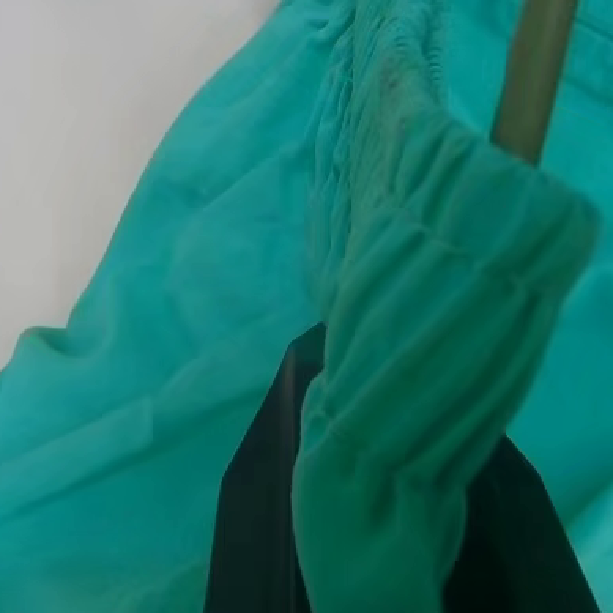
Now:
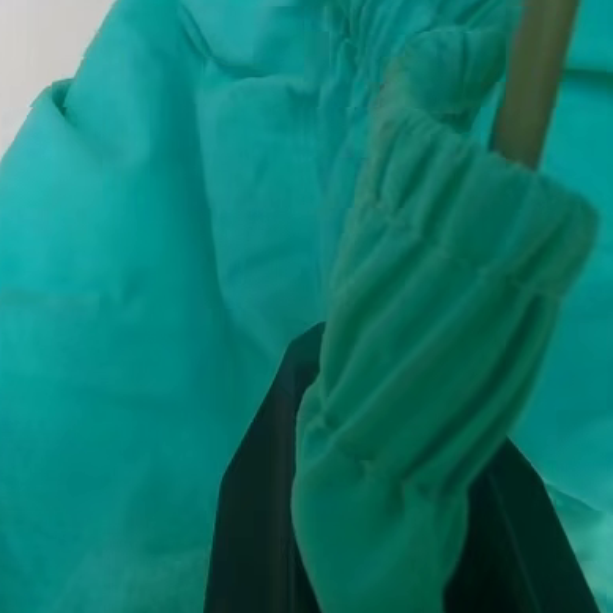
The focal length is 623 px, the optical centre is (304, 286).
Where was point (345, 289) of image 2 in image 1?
moved
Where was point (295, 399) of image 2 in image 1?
on the gripper
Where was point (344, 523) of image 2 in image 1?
moved
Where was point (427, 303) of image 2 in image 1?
moved
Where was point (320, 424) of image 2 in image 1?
on the gripper
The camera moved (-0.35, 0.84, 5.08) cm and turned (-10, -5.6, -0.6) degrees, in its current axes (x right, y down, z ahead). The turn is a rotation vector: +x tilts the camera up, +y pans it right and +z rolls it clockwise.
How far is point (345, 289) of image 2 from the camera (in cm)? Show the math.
Same point in image 1: it moved, so can't triangulate
Depth ≈ 6.3 cm
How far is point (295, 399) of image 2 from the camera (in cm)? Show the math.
Same point in image 1: it moves with the camera, so can't triangulate
Depth ≈ 6.9 cm
